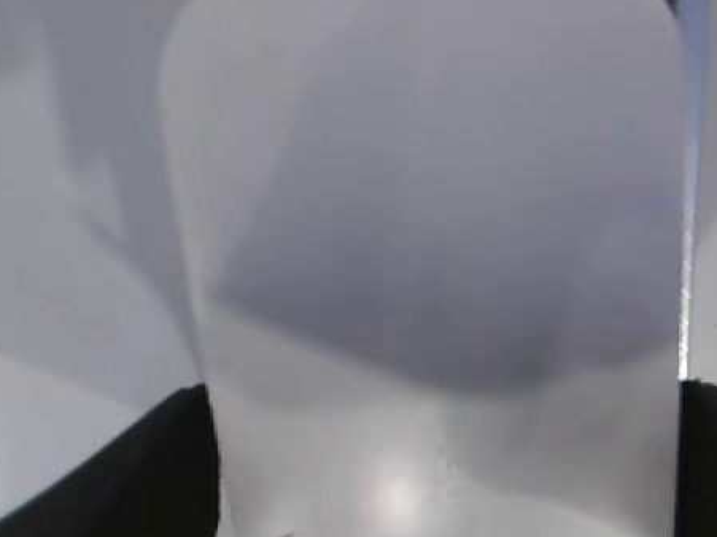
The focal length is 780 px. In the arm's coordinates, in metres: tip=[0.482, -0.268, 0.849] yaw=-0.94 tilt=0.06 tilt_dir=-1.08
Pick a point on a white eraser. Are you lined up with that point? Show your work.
White eraser: at (433, 301)
Where the gripper would land: (442, 433)
Error right in the image ≈ -0.003 m
Error up in the image ≈ 0.028 m
Image right, in the arm's axes = (cos(yaw), sin(yaw)) = (cos(-0.94), sin(-0.94)) = (0.590, -0.808)
Image up, in the arm's axes = (-sin(yaw), cos(yaw)) = (0.808, 0.590)
Move = error right × image right + error up × image up = -0.003 × (0.590, -0.808) + 0.028 × (0.808, 0.590) = (0.021, 0.019) m
New position = tip + move = (0.482, -0.268) + (0.021, 0.019) = (0.503, -0.249) m
Distance to move = √(0.021² + 0.019²) = 0.028 m
Lined up (within 0.02 m)? 0.028 ≥ 0.02, so no
